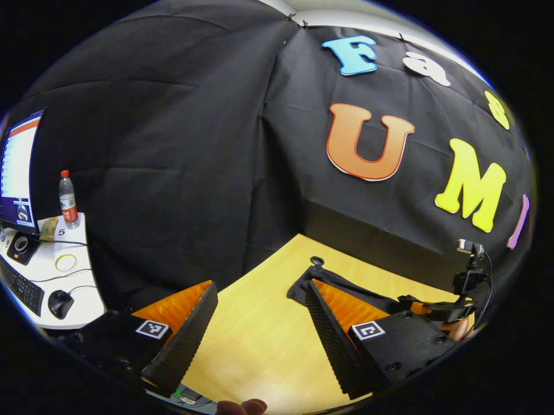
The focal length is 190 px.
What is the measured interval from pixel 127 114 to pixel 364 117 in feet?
2.81

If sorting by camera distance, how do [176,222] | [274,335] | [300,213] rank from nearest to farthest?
1. [274,335]
2. [176,222]
3. [300,213]

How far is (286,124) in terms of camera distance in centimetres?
71.2

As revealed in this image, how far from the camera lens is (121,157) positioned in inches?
17.05

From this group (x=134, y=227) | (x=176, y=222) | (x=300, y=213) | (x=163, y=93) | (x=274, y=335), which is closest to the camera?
(x=274, y=335)

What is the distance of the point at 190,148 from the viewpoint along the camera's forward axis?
0.59 metres

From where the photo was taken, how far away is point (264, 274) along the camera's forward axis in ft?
1.79

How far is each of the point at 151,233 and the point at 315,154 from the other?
74.8cm

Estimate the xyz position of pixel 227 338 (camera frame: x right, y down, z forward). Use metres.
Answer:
(-0.104, 0.325, 0.296)

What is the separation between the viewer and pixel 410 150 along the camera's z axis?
1.721 ft

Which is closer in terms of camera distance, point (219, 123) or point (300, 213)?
point (219, 123)

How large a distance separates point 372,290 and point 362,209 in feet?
1.14

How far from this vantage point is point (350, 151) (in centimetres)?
64.1

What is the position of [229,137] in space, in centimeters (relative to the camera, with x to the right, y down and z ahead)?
(-18.7, -32.5, 68.4)

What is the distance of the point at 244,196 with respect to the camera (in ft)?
2.76

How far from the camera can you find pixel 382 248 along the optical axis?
0.65 m

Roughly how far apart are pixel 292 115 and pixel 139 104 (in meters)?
0.61

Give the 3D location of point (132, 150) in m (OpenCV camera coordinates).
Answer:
(-0.480, -0.224, 0.453)

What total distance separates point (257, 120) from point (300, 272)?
28.55 inches

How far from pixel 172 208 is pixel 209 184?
184 mm

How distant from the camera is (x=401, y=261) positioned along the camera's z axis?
0.61 metres

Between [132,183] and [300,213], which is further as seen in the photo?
[300,213]

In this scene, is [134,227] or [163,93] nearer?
[163,93]
